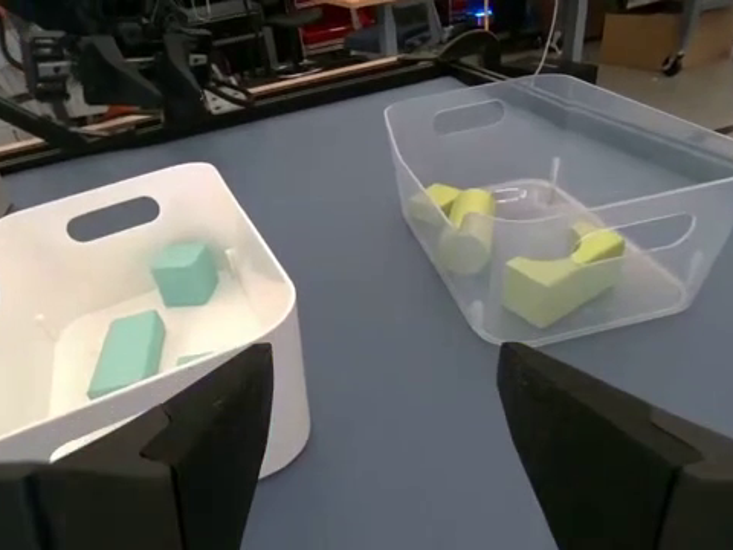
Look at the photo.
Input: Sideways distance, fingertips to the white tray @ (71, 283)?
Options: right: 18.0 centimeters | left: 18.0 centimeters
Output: left: 18.0 centimeters
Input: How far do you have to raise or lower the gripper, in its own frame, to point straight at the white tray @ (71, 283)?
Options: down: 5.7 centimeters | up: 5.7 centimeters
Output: down: 5.7 centimeters
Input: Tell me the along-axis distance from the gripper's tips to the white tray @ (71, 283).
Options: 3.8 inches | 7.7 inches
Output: 7.7 inches
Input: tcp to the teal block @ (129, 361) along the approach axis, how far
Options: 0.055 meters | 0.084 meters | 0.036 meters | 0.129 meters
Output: 0.129 meters
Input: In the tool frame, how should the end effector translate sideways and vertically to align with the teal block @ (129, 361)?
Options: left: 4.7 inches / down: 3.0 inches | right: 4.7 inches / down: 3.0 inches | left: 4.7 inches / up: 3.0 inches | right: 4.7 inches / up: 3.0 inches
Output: left: 4.7 inches / down: 3.0 inches
